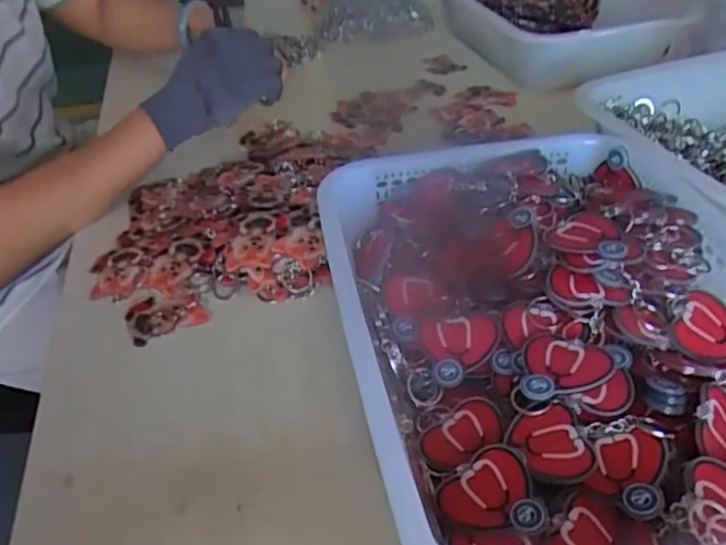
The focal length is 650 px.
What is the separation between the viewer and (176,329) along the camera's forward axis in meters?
0.496

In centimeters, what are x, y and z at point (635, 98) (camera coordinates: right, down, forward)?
(26.7, -17.2, 65.0)

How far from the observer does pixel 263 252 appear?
52.2 cm

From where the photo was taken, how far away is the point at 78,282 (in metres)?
0.543

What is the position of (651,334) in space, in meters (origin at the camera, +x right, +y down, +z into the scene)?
(0.175, 0.038, 0.402)

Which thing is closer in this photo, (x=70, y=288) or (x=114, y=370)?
(x=114, y=370)

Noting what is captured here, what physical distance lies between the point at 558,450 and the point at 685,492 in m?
0.063

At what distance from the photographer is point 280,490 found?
38.3 cm

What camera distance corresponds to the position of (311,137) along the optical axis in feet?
2.368

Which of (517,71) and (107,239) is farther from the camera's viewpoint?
(517,71)

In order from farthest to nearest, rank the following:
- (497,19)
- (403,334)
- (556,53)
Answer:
(497,19)
(556,53)
(403,334)

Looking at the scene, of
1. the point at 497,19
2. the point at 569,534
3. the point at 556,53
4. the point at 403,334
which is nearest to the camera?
the point at 569,534

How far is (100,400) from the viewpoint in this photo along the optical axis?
45.0 centimetres

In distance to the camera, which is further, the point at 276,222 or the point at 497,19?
the point at 497,19

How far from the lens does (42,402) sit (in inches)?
17.95

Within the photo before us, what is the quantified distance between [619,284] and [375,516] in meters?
0.209

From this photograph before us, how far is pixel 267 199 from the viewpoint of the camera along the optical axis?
22.53 inches

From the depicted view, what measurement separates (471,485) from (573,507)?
53 millimetres

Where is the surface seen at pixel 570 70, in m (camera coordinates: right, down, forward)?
(0.239, -0.233, 0.759)

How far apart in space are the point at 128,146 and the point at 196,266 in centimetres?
16.8

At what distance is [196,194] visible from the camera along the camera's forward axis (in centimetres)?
61.3

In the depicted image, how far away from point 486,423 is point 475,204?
0.576ft

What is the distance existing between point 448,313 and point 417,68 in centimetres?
55.5
